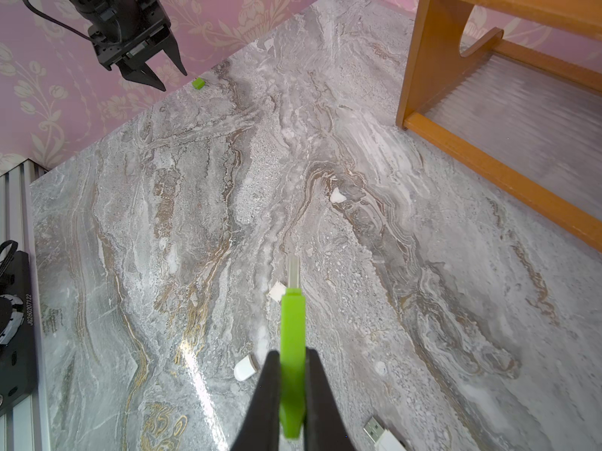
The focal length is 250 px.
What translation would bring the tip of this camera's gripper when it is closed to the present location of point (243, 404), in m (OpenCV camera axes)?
(-0.050, 0.107, 0.142)

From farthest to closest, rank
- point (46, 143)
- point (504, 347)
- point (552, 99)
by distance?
point (46, 143)
point (552, 99)
point (504, 347)

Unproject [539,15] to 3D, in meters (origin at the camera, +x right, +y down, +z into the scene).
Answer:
(0.158, -0.130, 0.173)

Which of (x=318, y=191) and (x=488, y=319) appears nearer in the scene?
(x=488, y=319)

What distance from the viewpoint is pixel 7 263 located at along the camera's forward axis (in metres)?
0.330

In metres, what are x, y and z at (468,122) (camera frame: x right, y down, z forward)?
(0.211, -0.122, 0.328)

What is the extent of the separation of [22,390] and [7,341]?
6.5cm

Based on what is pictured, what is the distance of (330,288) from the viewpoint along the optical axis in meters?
0.271

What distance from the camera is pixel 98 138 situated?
1.632 feet

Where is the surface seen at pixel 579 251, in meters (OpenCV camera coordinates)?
(0.262, 0.023, 0.252)

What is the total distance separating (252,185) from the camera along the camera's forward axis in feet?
1.133

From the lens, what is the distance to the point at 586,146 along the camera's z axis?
0.946ft

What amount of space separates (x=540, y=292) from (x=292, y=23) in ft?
1.837

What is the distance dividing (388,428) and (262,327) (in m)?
0.136

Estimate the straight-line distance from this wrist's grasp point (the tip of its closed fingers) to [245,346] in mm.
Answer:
184

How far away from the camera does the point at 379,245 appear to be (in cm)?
28.3

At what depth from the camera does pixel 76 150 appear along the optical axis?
48.9 centimetres

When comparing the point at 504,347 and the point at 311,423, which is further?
the point at 504,347

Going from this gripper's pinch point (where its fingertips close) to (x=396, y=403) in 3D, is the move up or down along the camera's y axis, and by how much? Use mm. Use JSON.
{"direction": "down", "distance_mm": 92}

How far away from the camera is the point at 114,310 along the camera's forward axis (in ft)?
0.977

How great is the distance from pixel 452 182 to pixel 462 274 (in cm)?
10.2

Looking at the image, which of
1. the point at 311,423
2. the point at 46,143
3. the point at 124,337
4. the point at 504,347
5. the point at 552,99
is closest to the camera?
the point at 311,423

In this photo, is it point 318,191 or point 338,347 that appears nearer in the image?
point 338,347

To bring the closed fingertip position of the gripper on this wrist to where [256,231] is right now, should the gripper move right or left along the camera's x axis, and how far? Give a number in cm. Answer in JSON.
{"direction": "left", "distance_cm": 5.3}

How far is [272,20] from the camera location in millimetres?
564

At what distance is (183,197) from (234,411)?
25.5cm

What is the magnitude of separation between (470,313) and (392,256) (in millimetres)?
81
